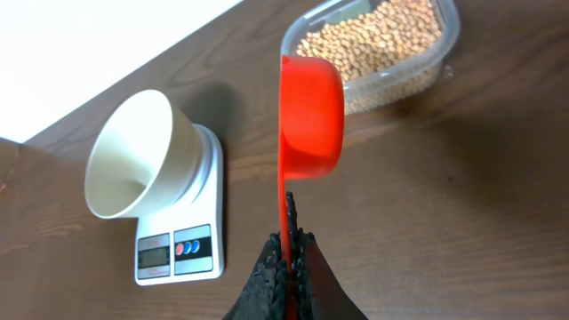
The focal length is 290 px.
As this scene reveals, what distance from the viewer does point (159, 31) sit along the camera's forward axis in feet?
1.868

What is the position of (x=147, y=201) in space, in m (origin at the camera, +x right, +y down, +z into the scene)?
(-0.148, 0.047, 0.315)

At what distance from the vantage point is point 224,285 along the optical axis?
33.5 centimetres

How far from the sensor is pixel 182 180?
342mm

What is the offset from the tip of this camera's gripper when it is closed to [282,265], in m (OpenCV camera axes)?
(0.000, -0.005, -0.015)

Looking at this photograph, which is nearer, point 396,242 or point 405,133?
point 396,242

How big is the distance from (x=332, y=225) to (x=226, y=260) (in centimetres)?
14.1

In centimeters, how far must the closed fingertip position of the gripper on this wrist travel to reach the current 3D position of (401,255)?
19.5

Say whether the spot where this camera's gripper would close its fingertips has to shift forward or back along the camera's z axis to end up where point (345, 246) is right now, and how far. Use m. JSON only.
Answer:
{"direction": "forward", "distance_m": 0.184}

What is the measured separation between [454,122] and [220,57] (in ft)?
1.243

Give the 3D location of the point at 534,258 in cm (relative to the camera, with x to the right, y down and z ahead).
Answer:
(18.2, 7.2, 20.6)

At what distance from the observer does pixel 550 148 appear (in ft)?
0.731

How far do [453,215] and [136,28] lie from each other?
613mm

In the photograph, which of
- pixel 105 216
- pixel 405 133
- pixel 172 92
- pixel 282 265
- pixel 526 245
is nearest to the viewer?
pixel 282 265

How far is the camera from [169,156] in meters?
0.311

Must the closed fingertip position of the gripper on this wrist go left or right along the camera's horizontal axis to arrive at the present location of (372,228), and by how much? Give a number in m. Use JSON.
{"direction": "right", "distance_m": 0.085}

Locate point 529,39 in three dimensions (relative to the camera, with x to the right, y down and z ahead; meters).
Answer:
(0.223, -0.107, 0.257)

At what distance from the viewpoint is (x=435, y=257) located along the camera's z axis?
0.780 ft

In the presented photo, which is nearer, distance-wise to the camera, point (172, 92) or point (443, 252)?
point (443, 252)

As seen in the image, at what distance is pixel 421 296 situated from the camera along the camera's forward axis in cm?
23.3

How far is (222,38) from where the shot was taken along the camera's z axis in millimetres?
513

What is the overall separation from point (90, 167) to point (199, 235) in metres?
0.181

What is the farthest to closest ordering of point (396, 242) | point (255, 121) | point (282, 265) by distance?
point (255, 121), point (396, 242), point (282, 265)

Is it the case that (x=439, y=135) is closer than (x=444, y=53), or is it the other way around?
(x=444, y=53)

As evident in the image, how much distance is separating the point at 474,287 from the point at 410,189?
89 mm

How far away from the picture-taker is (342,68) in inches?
11.37

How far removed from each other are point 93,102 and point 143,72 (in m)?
0.196
